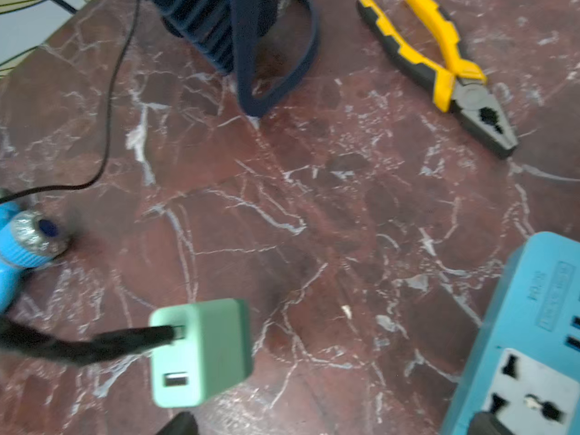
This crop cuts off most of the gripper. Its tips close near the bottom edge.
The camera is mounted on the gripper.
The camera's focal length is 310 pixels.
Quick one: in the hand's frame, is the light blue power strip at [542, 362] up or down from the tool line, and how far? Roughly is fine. 23 mm down.
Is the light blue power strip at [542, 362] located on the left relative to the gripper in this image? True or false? False.
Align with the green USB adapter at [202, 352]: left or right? Left.
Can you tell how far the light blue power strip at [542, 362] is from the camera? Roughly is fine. Around 149 mm.
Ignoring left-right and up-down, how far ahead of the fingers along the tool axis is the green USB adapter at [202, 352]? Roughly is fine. Around 43 mm.
